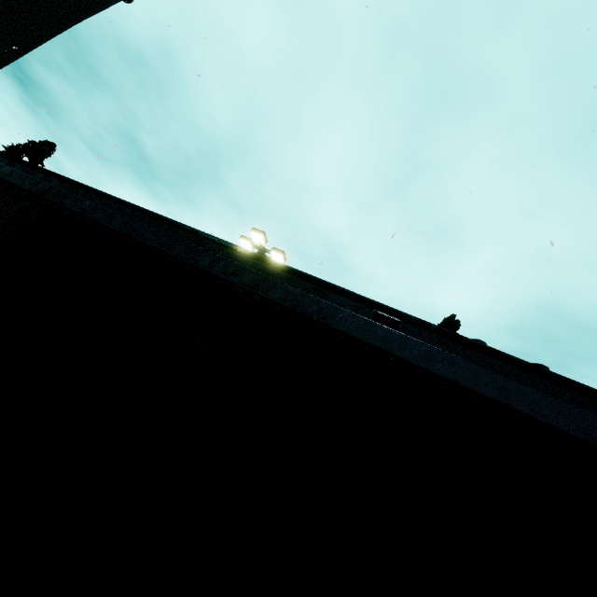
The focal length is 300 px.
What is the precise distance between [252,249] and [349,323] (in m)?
13.7

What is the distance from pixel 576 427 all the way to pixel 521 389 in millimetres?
187

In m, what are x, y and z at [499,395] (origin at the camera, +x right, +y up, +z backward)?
(0.74, -0.36, -1.10)

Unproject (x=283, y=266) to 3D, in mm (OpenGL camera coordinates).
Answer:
(-77, 161, -1497)

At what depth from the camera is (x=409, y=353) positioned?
1.21 metres

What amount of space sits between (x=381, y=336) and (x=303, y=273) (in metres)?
0.47

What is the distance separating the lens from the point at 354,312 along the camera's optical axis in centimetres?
133

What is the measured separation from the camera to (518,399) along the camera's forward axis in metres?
1.09

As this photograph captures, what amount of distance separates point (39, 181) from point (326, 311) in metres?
2.18

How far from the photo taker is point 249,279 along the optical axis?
146 cm

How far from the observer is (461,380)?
1140mm

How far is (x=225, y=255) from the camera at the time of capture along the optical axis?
1618 millimetres

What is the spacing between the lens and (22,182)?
204 cm

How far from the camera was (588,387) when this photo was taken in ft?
3.58

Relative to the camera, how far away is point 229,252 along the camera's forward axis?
1.63m

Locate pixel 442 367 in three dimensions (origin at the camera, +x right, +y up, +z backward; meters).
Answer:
(0.56, -0.27, -1.17)
